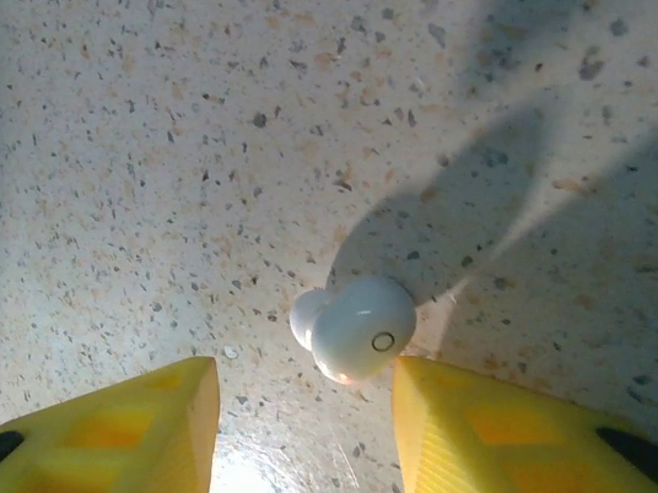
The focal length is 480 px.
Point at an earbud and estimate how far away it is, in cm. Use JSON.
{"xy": [354, 330], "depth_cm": 8.6}
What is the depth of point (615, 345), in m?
0.073
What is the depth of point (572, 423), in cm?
6.4
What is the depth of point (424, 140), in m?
0.085
